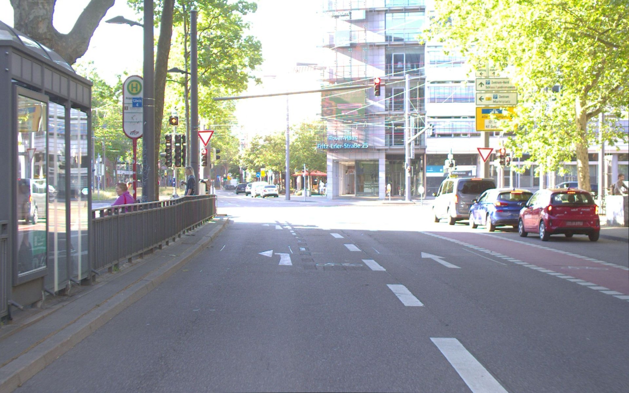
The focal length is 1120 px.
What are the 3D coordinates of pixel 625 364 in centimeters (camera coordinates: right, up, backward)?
(275, -150, -987)

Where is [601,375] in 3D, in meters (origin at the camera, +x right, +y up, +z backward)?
(2.39, -1.50, -9.29)

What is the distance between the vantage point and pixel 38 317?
1119 cm

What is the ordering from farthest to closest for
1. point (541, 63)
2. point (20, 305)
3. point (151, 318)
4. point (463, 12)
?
1. point (463, 12)
2. point (541, 63)
3. point (151, 318)
4. point (20, 305)

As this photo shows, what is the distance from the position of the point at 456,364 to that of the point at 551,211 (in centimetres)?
2277

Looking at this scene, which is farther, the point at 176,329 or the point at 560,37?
the point at 560,37

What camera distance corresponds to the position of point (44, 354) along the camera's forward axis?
916 centimetres

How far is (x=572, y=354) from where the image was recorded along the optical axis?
10.5 m

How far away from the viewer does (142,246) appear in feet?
60.7

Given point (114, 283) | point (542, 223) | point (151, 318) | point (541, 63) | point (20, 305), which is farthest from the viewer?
point (541, 63)

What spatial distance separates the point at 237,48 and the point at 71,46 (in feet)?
74.0

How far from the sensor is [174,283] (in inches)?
659

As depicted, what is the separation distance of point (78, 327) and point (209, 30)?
31190 mm

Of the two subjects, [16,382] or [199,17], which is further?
[199,17]

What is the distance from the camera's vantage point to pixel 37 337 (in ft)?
33.0

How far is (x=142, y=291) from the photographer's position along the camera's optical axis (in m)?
14.4

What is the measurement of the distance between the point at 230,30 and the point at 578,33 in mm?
12360

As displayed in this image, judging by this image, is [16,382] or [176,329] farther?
[176,329]

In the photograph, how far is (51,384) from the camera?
8389 millimetres

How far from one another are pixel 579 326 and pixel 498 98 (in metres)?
42.7

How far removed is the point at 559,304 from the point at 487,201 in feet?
82.7

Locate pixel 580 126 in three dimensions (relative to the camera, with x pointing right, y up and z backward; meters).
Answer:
(12.18, 3.00, -51.04)

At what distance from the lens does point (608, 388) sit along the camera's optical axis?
8.69 m
